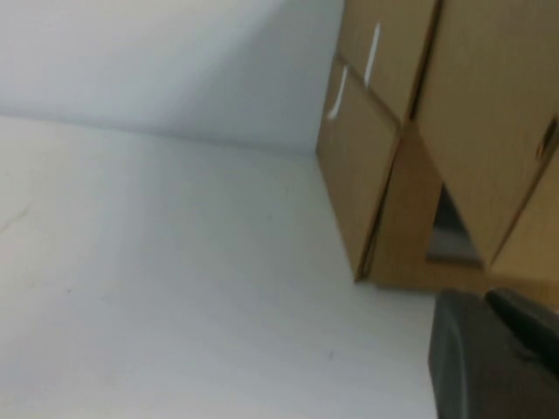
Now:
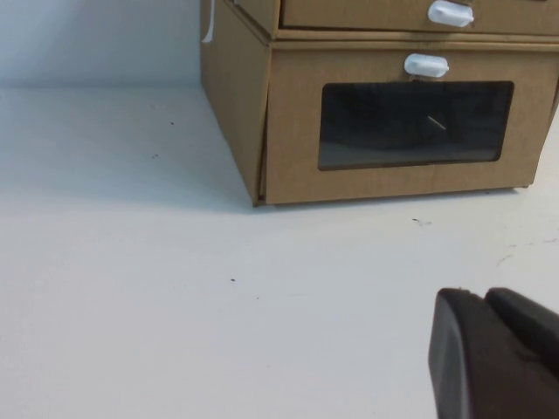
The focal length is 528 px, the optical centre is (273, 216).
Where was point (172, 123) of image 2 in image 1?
[285, 188]
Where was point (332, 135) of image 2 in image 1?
[446, 226]
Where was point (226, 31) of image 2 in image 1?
[353, 113]
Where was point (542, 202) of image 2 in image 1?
out of view
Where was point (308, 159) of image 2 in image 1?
[418, 245]
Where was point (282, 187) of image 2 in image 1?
[387, 268]
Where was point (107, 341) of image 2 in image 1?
[207, 389]
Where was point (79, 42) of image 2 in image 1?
[214, 104]
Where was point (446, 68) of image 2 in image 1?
out of view
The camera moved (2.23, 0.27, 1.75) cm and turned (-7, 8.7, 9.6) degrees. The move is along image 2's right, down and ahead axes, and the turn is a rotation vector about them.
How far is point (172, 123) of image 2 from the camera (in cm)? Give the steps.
In image 1: (285, 188)
Lens distortion: small
Without the rotation = (285, 188) rotated by (7, -8.7, -9.6) degrees = (194, 127)
Disparity in x = 194 − 172 = 22 px
Pixels from centre = 194 − 273 = -79 px
Depth = (focal length × move right − pixels from centre × move ahead) / disparity = (528 × 2.23 − (-79) × 1.75) / 22 = (1177.44 − (-138.25)) / 22 = 1315.69 / 22 = 59.8 cm
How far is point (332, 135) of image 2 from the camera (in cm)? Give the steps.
In image 1: (446, 226)
Lens distortion: small
Without the rotation = (446, 226) rotated by (7, -8.7, -9.6) degrees = (356, 141)
Disparity in x = 356 − 332 = 24 px
Pixels from centre = 356 − 273 = 83 px
Depth = (focal length × move right − pixels from centre × move ahead) / disparity = (528 × 2.23 − 83 × 1.75) / 24 = (1177.44 − 145.25) / 24 = 1032.19 / 24 = 43.0 cm
